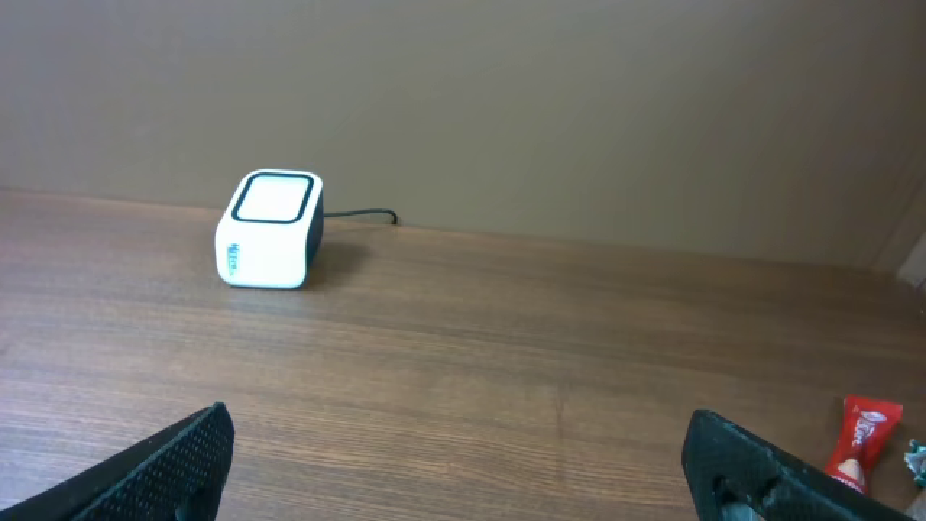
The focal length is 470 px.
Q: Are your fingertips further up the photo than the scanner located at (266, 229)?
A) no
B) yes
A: A
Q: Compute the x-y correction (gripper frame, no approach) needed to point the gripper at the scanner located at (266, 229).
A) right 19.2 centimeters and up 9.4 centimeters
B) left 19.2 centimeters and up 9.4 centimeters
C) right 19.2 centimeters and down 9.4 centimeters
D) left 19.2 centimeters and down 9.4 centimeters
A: D
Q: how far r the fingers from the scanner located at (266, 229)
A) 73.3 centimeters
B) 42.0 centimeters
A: B
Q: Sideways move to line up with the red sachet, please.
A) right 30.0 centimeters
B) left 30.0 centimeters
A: A
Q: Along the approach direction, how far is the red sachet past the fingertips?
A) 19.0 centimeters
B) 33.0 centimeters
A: A
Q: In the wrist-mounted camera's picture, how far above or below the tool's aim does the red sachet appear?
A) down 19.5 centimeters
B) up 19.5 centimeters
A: A
